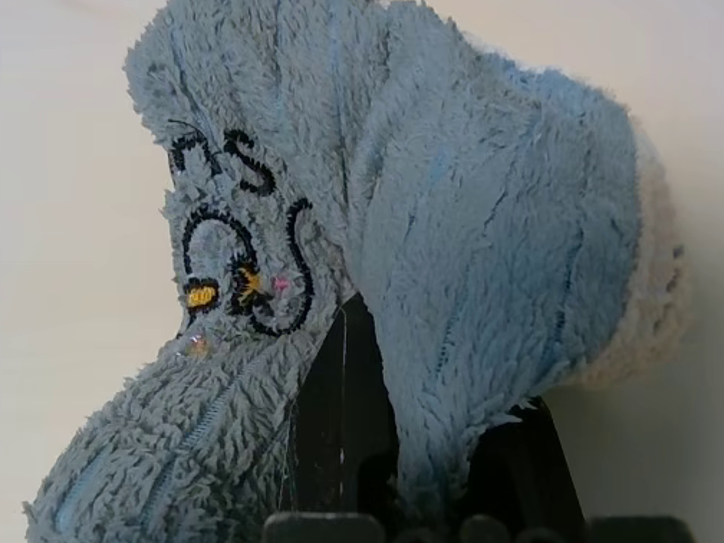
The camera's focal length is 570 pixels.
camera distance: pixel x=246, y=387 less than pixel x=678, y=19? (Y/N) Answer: Y
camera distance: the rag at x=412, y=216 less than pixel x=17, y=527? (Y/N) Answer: Y
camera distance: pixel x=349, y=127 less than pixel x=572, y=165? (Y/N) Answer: N
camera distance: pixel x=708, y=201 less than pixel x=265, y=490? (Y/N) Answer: N
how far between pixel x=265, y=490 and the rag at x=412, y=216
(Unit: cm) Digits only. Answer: 5.4
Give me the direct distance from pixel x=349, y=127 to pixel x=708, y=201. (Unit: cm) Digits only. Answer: 8.2
